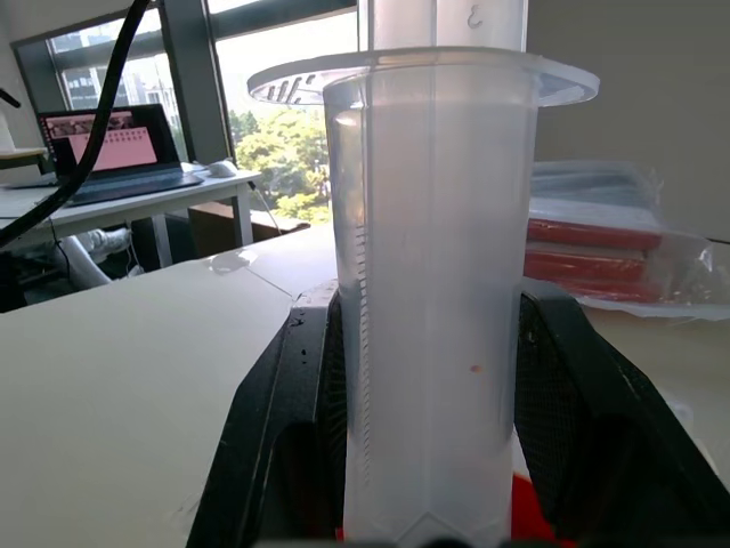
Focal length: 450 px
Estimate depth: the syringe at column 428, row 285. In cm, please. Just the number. 7.4
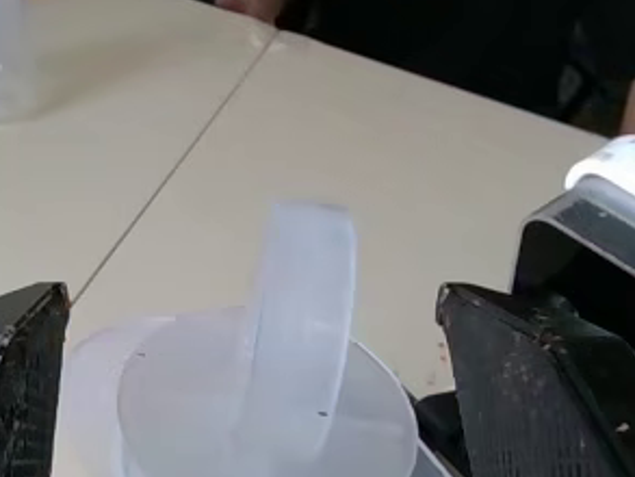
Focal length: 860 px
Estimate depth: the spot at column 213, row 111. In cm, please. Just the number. 63.2
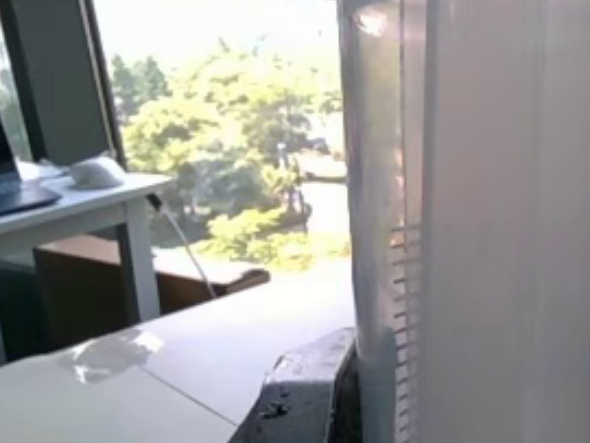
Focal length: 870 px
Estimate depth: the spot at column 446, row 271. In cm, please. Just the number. 7.3
